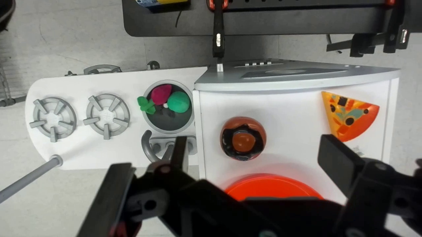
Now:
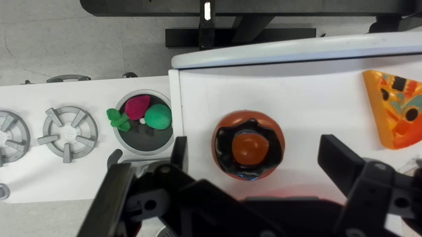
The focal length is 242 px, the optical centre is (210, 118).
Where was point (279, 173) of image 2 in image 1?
[263, 156]
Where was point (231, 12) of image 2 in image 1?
[237, 33]
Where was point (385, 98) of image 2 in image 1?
[333, 111]
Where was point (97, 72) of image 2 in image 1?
[121, 56]
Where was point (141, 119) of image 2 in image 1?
[164, 104]
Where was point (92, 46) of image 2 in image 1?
[115, 33]
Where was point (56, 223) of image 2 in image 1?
[92, 186]
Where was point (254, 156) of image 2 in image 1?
[246, 146]
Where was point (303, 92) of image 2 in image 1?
[281, 104]
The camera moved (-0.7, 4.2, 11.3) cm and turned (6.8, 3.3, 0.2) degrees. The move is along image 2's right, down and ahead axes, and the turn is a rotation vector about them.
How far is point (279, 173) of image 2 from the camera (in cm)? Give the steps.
In image 1: (263, 156)
Lens distortion: small
With the camera's turn undone = (263, 156) rotated by (-6.8, -3.3, -0.2) degrees = (250, 185)
Shift in x = 250 - 279 = -29 px
Pixels from centre = 250 - 210 = 40 px
Depth = (focal length * move right - pixels from centre * move ahead) / shift = (242 * (-0.7) - 40 * 11.3) / (-29) = (-169.4 - 452) / (-29) = -621.4 / (-29) = 21.4 cm
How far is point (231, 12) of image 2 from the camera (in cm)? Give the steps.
In image 1: (237, 33)
Lens distortion: small
With the camera's turn undone = (237, 33) rotated by (-6.8, -3.3, -0.2) degrees = (222, 64)
Shift in y = 64 - 12 = 52 px
Pixels from centre = 64 - 118 = -54 px
Depth = (focal length * move down - pixels from centre * move ahead) / shift = (242 * 4.2 - (-54) * 11.3) / 52 = (1016.4 - (-610.2)) / 52 = 1626.6 / 52 = 31.3 cm
